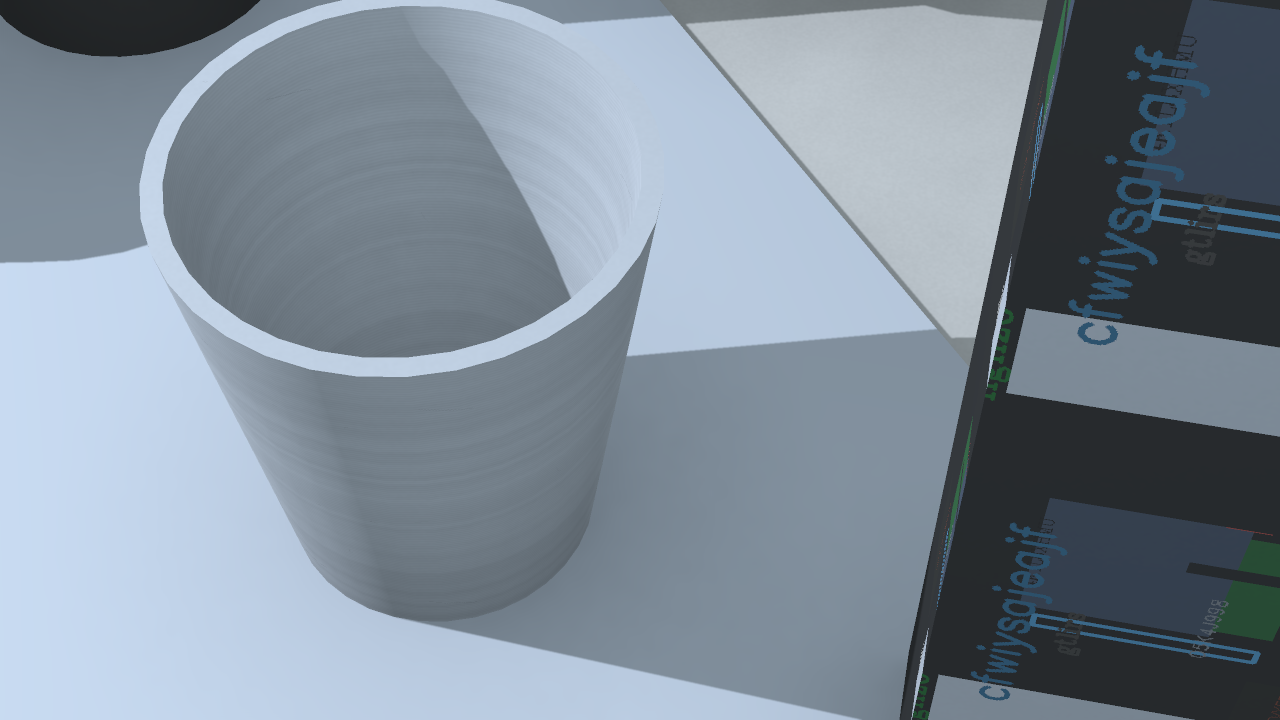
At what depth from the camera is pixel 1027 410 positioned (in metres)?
0.21

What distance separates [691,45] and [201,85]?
13.6 cm

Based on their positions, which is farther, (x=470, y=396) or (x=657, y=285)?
(x=657, y=285)

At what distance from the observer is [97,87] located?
0.39m

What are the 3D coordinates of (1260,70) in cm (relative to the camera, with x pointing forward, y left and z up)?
(16.7, -5.0, 2.3)

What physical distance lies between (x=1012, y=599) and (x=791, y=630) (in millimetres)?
87

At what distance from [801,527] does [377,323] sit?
0.247 ft

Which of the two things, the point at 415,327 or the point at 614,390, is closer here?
the point at 614,390

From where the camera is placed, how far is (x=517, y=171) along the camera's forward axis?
310 millimetres

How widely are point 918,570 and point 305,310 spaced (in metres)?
0.10

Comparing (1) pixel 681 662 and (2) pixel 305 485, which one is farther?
(1) pixel 681 662

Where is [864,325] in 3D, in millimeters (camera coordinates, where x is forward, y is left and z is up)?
(355, -39, 6)

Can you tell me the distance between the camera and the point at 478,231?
322mm

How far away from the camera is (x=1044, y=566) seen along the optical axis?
0.23 meters

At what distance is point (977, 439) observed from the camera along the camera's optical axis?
0.21 meters

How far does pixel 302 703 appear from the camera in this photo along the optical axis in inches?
12.22

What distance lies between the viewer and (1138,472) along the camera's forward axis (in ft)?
0.70
